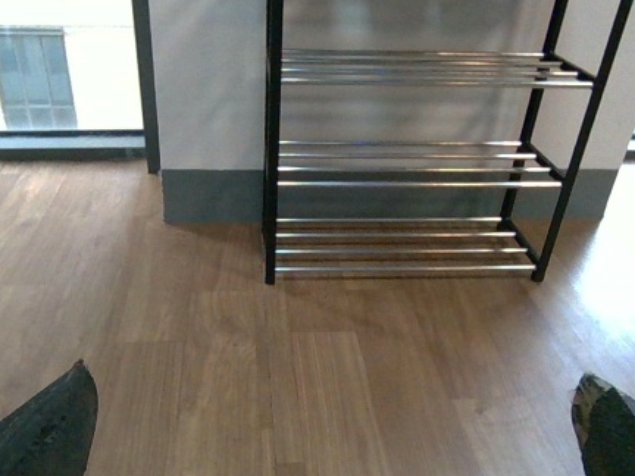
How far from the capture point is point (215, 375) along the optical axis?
812 millimetres

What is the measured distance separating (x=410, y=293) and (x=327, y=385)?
0.845 feet

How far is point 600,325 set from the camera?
93.5 cm

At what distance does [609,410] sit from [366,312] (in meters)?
0.856

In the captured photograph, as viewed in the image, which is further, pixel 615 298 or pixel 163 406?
pixel 615 298

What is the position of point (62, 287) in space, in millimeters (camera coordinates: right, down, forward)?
(-450, 87, 1001)

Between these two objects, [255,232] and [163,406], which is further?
[255,232]

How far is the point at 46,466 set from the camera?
7.8 centimetres

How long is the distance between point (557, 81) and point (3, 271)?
39.54 inches

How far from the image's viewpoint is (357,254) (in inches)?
41.97

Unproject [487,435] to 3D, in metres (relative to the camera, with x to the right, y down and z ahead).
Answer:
(0.214, 0.250, 0.744)

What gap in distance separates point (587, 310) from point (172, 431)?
2.211 ft

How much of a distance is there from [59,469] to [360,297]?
901 mm

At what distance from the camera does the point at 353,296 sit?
97.7cm

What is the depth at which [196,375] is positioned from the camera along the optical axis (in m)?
0.812

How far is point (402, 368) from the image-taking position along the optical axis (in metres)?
0.837

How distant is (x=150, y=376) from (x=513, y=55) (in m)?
0.781

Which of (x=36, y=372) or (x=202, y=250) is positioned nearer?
(x=36, y=372)

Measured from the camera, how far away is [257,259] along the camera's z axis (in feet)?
3.520

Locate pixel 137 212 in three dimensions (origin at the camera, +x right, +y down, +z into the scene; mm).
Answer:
(-386, -55, 1235)

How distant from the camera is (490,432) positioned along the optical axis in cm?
74.7
